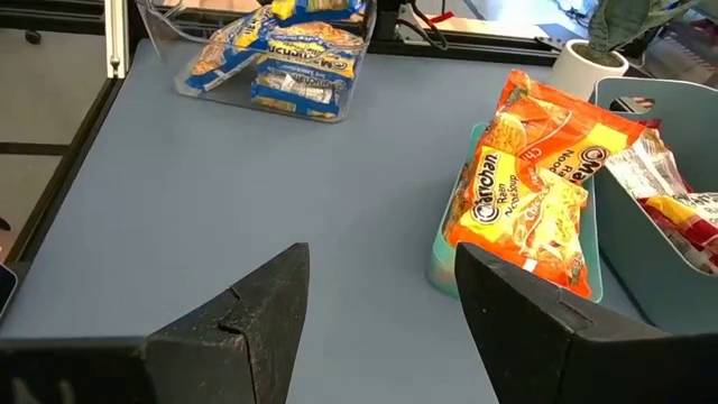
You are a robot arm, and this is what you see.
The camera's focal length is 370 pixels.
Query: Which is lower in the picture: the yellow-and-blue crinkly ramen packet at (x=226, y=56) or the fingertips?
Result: The fingertips.
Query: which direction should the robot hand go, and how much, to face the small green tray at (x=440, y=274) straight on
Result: 6.1 centimetres to the right, 11.2 centimetres down.
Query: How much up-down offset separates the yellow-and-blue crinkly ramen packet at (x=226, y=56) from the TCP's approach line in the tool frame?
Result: 6.3 centimetres up.
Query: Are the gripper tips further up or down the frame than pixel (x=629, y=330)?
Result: Up.
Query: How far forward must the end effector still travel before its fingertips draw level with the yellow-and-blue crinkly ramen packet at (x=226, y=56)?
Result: Roughly 35.9 centimetres.
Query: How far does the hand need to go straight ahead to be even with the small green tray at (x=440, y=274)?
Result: Roughly 17.2 centimetres.
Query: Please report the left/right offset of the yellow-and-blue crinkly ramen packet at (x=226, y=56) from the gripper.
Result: 16.2 centimetres to the left.
